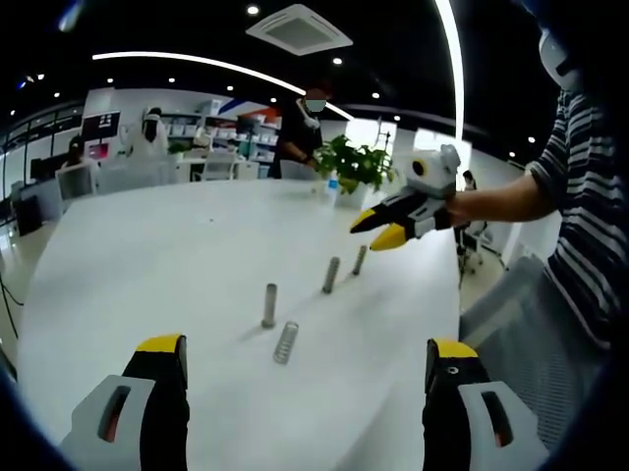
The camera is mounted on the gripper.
The distance from the camera to the loose spring at (286, 341) is 0.206 m.
Seen from the camera, of point (227, 97) and the bare pin at (269, 306) the further one is point (227, 97).
Of point (259, 78) and point (425, 179), the lower depth value goes to point (425, 179).
From the camera's viewpoint, the farther of point (299, 263) and point (264, 331) is point (299, 263).
The distance from the camera to point (418, 365) is 0.194 m.
The estimated depth of point (210, 345) from the camera is 0.180 m.
